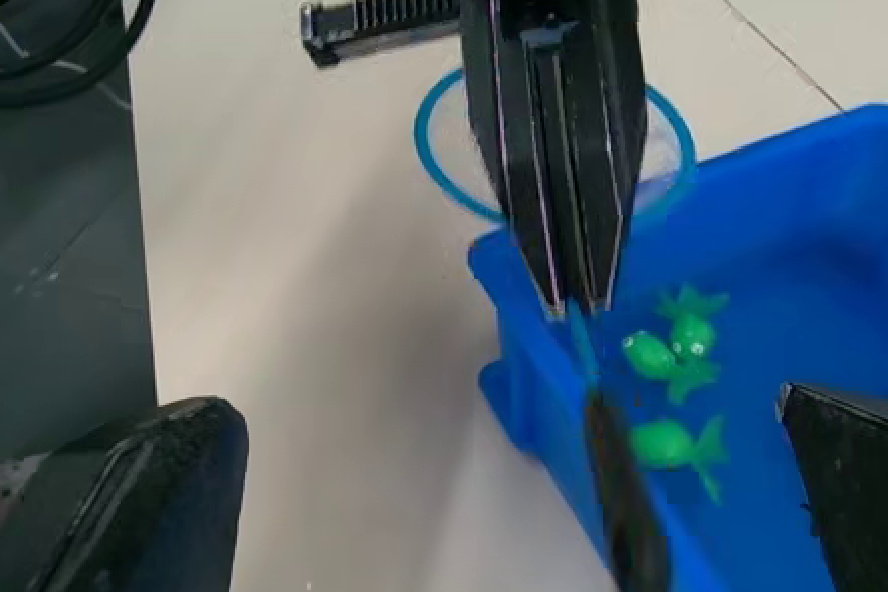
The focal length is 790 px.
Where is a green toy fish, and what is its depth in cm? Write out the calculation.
Pixel: (649, 356)
Opposite edges: (622, 351), (701, 386)
Apparent span = sqrt((701 - 622)**2 + (386 - 351)**2) = 86 px
Real span ~ 3.3 cm
Distance from the camera = focal length * real span / apparent span = 790 * 3.3 / 86 = 30.3 cm
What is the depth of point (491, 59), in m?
0.15
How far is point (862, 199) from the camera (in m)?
0.33
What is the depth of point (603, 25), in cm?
14.7
